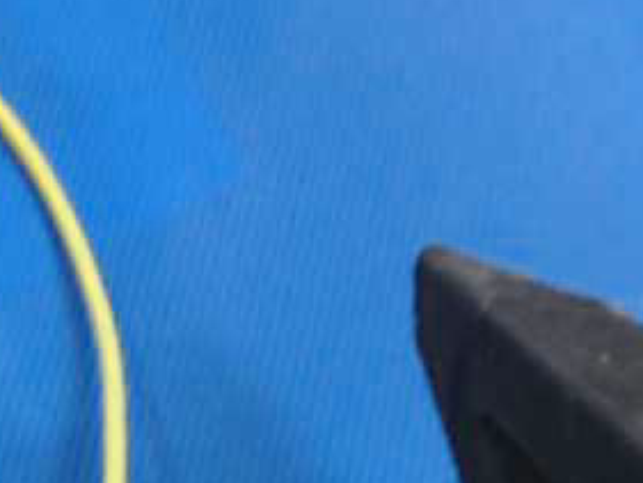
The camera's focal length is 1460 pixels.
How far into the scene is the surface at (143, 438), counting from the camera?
18.1 cm
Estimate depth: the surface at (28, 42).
20.5 cm
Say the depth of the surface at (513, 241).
20.4 cm
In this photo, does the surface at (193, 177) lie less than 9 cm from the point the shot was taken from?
No
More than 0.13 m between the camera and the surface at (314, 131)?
Yes
